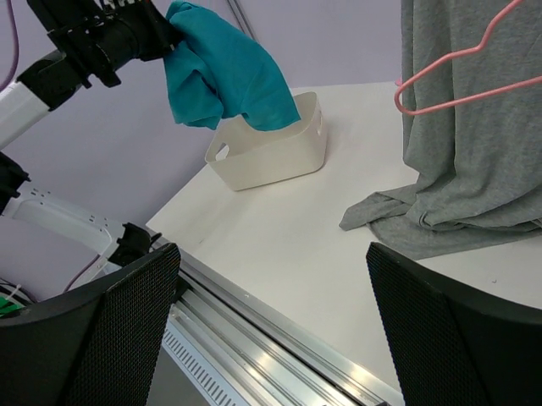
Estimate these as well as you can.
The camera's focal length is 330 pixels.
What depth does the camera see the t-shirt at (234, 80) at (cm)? 61.5 centimetres
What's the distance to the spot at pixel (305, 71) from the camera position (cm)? 110.8 centimetres
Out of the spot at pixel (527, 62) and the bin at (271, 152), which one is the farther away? the bin at (271, 152)
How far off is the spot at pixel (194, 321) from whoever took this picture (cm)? 63.3 centimetres
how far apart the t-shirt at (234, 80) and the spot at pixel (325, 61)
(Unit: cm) 51.9 centimetres
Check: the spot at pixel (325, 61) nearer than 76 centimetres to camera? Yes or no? no
